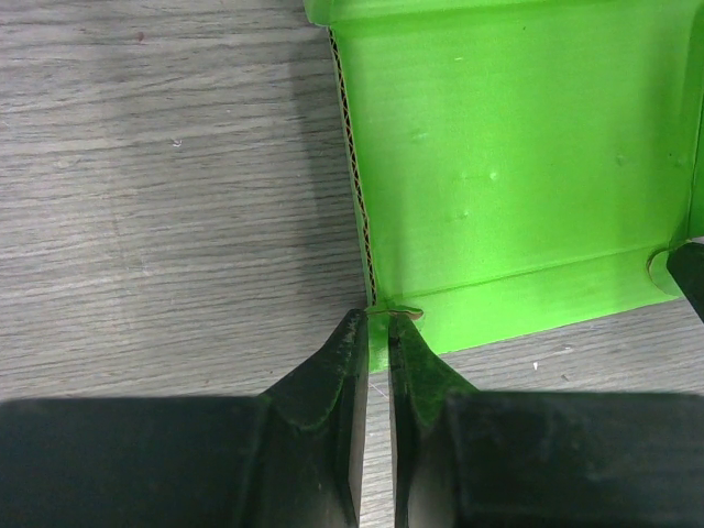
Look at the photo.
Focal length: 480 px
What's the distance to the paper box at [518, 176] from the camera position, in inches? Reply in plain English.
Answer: The estimated depth of the paper box at [518, 176] from the camera is 6 inches.
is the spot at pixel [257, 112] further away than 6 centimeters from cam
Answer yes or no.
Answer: Yes.
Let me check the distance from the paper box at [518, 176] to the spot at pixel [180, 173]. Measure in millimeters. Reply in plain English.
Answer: The segment joining the paper box at [518, 176] and the spot at pixel [180, 173] has a length of 96 millimeters.
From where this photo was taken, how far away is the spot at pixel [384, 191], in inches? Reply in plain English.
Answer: From where the picture was taken, the spot at pixel [384, 191] is about 5 inches away.
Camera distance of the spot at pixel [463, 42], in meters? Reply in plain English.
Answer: The range from the camera to the spot at pixel [463, 42] is 0.13 meters.
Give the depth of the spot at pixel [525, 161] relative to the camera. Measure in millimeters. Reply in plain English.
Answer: The z-distance from the camera to the spot at pixel [525, 161] is 139 millimeters.
